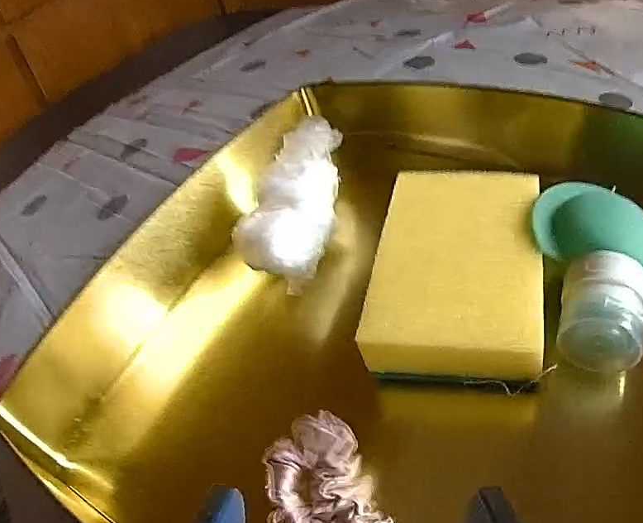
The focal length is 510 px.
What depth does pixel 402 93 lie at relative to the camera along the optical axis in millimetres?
297

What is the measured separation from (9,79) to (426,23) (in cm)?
66.2

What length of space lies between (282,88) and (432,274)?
0.33 metres

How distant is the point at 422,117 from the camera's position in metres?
0.30

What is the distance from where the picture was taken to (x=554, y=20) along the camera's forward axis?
45.1 centimetres

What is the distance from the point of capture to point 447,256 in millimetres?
199

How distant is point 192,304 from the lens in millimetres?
269

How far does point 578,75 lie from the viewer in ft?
1.20

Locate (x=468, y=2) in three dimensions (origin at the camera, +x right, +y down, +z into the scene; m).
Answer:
(0.172, -0.332, 0.560)

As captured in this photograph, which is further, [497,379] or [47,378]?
[47,378]

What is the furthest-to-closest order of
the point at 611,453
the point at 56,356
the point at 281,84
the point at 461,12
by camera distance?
the point at 461,12
the point at 281,84
the point at 56,356
the point at 611,453

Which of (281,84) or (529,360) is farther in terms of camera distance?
(281,84)

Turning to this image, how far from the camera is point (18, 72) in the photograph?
71.3 cm

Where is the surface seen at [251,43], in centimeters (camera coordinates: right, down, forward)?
(-9.1, -28.4, 61.2)

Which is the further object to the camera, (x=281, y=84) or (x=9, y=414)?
(x=281, y=84)

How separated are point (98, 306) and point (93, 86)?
0.67m

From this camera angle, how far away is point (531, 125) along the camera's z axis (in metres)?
0.26

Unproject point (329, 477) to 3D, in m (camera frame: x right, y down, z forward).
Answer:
(0.002, 0.072, 0.161)

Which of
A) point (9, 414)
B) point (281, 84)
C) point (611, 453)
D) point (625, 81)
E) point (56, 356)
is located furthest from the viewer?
point (281, 84)

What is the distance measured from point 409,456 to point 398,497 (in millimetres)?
17

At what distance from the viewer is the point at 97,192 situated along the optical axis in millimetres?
414

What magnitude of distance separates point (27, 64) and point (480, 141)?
78.1 centimetres

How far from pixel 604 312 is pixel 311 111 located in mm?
231
